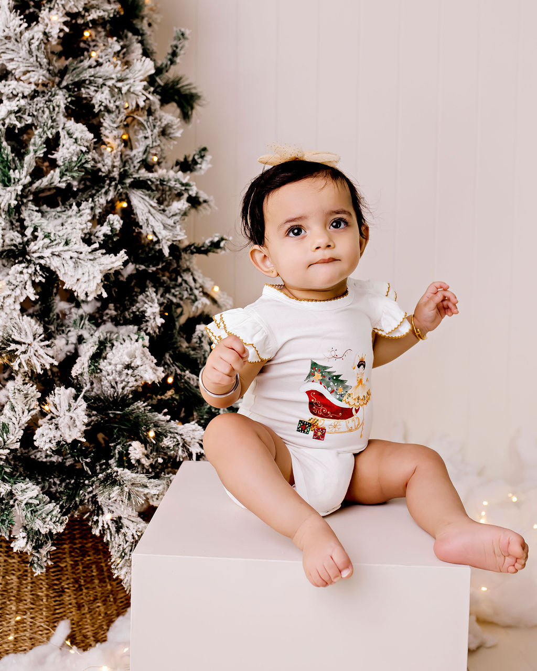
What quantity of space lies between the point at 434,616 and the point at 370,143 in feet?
4.49

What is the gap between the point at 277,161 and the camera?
1.07m

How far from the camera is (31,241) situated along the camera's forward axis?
118cm

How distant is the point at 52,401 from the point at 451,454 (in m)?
1.14

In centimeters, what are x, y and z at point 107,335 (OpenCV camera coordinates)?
(-32, 0, 123)

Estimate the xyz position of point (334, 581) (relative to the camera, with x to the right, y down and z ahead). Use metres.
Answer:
(0.08, 0.30, 0.75)

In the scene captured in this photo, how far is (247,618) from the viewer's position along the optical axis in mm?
792

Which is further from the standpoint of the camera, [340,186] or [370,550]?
[340,186]

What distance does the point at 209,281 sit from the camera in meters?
1.45

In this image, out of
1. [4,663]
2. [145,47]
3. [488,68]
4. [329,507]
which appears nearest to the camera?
[329,507]

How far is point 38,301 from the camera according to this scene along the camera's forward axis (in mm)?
1291

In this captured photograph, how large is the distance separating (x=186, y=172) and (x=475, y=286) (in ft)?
3.02

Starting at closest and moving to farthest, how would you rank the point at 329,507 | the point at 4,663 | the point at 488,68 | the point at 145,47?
the point at 329,507 < the point at 4,663 < the point at 145,47 < the point at 488,68

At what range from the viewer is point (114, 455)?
121 cm

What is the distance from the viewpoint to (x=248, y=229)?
1107 mm

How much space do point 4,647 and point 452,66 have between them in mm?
1828

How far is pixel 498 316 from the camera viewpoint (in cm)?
188

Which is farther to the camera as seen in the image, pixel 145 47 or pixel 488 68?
pixel 488 68

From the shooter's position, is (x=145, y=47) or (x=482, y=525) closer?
(x=482, y=525)

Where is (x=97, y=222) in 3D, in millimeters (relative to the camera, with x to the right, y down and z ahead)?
(-387, -256, 1396)

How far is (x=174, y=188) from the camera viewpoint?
133 cm

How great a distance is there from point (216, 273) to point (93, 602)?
940mm

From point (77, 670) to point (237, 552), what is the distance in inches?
23.4
